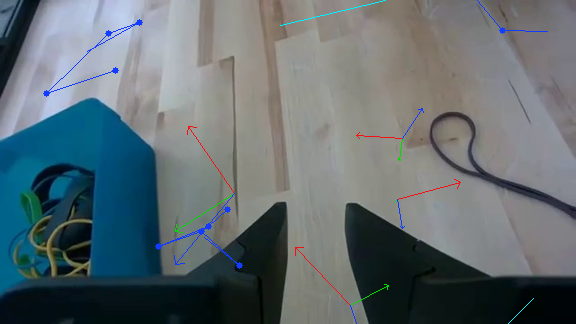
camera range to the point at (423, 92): 0.22 metres
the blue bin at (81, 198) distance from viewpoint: 0.23 metres
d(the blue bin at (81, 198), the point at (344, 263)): 0.21 metres
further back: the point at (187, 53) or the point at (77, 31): the point at (77, 31)
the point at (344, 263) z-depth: 0.19 metres
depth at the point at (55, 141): 0.25 metres
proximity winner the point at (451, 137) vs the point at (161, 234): the point at (451, 137)
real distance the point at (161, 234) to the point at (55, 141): 0.12 metres
